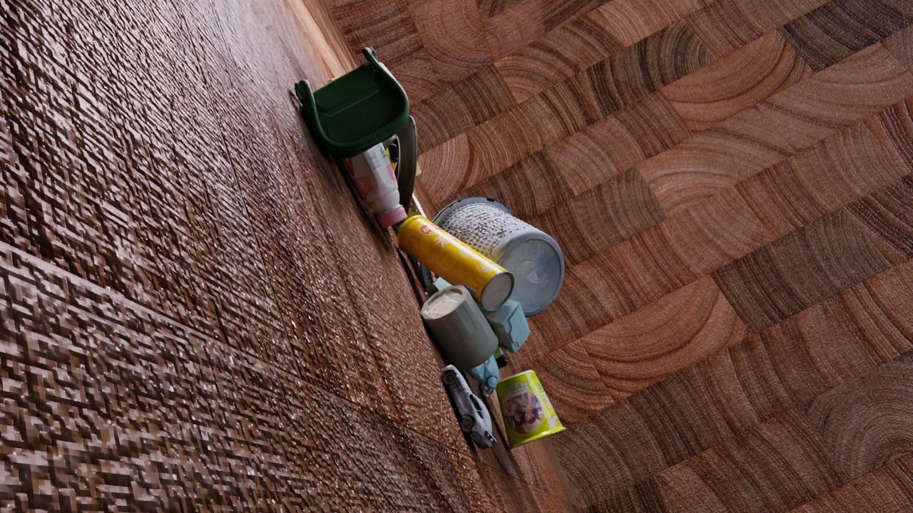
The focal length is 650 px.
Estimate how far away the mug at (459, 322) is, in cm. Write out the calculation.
Edge pixels: (437, 291), (481, 364)
Real size ≈ 13.0 cm
Apparent size = √((481 - 437)² + (364 - 291)²) = 85 px
Distance from the camera = focal length · real size / apparent size = 650 · 13.0 / 85 = 99.4 cm
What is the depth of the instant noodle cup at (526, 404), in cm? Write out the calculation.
Edge pixels: (516, 373), (539, 438)
Real size ≈ 12.8 cm
Apparent size = √((539 - 516)² + (438 - 373)²) = 69 px
Distance from the camera = focal length · real size / apparent size = 650 · 12.8 / 69 = 120.6 cm
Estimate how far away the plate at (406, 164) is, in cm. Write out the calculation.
Edge pixels: (409, 117), (405, 211)
Real size ≈ 15.2 cm
Apparent size = √((409 - 405)² + (211 - 117)²) = 94 px
Distance from the camera = focal length · real size / apparent size = 650 · 15.2 / 94 = 105.1 cm
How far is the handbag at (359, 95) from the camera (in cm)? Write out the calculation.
Edge pixels: (308, 126), (397, 81)
Real size ≈ 13.2 cm
Apparent size = √((397 - 308)² + (126 - 81)²) = 100 px
Distance from the camera = focal length · real size / apparent size = 650 · 13.2 / 100 = 85.8 cm
